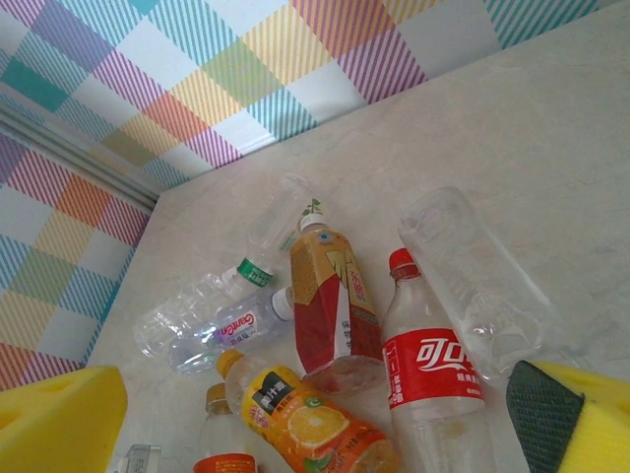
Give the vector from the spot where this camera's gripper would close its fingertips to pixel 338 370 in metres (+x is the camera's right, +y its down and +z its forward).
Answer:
(0.020, 0.067, 0.206)

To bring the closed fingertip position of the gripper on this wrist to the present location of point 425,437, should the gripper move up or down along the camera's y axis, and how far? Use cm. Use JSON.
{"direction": "down", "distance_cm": 9.0}

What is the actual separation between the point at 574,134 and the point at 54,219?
855 millimetres

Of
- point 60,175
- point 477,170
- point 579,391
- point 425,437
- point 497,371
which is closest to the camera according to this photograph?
point 579,391

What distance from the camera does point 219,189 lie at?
27.43 inches

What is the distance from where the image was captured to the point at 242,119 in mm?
618

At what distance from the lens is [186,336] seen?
45.1 centimetres

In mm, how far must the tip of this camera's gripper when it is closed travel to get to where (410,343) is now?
185

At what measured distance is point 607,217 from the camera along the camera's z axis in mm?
277

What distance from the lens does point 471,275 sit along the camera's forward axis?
0.245 metres

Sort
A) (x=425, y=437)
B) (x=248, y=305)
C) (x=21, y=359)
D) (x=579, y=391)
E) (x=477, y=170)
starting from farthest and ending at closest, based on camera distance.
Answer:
(x=21, y=359) → (x=248, y=305) → (x=477, y=170) → (x=425, y=437) → (x=579, y=391)

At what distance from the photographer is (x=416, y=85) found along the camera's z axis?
49.1 centimetres

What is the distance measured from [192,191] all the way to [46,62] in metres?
0.305

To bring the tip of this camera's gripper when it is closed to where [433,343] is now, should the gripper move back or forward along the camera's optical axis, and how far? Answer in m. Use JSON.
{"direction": "forward", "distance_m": 0.164}

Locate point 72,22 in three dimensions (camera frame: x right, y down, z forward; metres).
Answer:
(-0.320, -0.290, 0.515)

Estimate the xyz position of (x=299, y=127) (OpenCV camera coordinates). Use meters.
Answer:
(-0.017, -0.173, 0.607)

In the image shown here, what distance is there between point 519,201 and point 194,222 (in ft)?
1.761

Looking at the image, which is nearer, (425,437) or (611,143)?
(425,437)

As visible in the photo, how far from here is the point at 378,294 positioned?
1.222 ft

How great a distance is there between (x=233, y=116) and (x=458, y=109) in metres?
0.349

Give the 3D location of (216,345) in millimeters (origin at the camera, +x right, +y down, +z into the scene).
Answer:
(-102, 117, 419)

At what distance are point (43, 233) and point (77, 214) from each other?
7.3 centimetres

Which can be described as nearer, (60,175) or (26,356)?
(26,356)

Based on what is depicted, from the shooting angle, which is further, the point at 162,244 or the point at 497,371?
the point at 162,244

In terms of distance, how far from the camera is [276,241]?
0.440 m

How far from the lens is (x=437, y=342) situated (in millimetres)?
256

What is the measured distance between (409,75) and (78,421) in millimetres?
501
